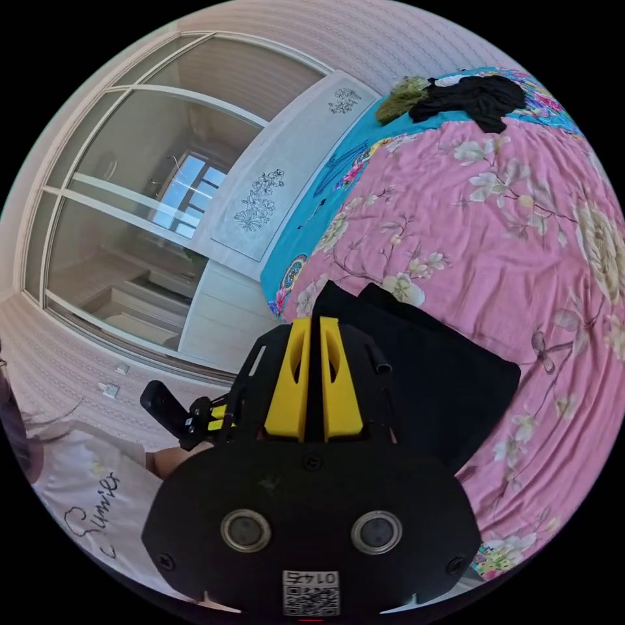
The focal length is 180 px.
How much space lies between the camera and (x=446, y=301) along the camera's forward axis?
0.248m

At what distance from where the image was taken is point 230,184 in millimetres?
910

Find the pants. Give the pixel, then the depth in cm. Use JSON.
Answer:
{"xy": [449, 383], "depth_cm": 19.8}

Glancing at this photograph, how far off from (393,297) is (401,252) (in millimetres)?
108

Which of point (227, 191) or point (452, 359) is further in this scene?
point (227, 191)

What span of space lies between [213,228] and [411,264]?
3.853 feet

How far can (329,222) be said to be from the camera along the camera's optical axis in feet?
2.308

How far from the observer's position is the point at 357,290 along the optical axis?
1.370 feet

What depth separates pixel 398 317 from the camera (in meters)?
0.297

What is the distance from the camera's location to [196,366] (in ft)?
4.784

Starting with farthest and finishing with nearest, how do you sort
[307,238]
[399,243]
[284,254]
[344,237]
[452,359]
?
1. [284,254]
2. [307,238]
3. [344,237]
4. [399,243]
5. [452,359]

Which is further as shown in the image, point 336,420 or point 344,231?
point 344,231

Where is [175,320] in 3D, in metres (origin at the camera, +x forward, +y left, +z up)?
(2.211, 2.010, -0.017)

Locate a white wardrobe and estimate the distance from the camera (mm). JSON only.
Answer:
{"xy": [215, 260], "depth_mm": 1081}

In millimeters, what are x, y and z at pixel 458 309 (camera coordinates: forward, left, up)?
(229, -222, 15)

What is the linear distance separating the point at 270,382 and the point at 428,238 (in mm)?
386

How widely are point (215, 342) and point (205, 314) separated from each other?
26.7 centimetres

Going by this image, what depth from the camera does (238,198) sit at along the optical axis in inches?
37.76

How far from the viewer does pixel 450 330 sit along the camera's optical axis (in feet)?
0.744
